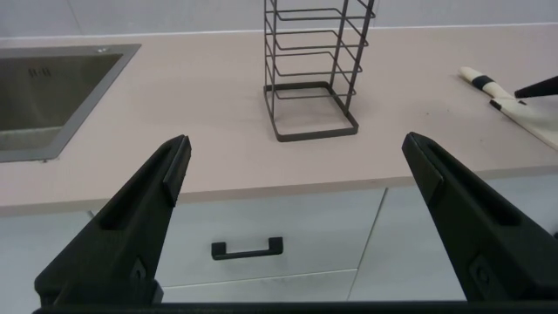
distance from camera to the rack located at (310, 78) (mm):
542
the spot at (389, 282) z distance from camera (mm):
546
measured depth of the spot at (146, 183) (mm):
97
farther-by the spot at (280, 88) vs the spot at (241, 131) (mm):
88
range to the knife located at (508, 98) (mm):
467
